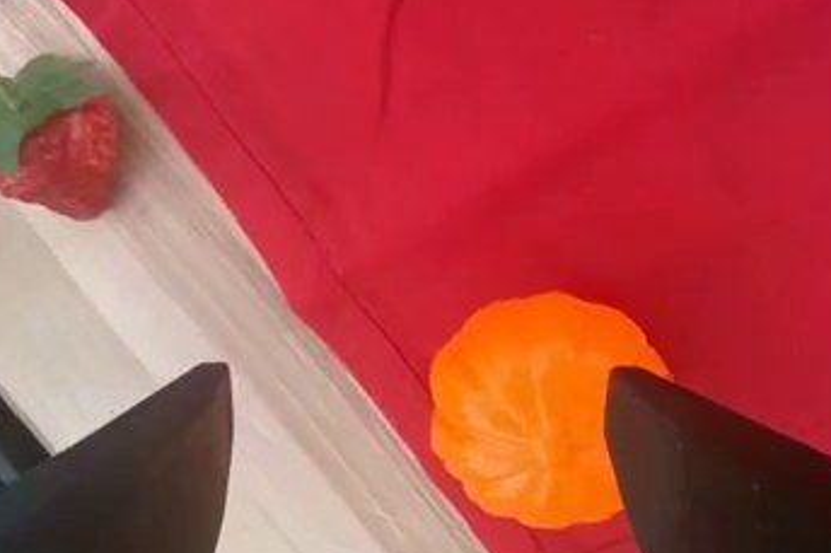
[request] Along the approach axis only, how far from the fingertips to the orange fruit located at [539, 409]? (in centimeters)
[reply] Close to 4 centimeters.
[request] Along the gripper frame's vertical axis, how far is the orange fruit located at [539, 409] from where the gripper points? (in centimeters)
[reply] The gripper should go 3 centimeters down.
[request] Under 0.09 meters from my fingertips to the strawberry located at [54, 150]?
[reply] no
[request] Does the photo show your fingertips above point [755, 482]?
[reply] Yes.
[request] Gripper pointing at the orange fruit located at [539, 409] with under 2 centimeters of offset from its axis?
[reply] no
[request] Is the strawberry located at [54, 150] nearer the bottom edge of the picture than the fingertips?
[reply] No.
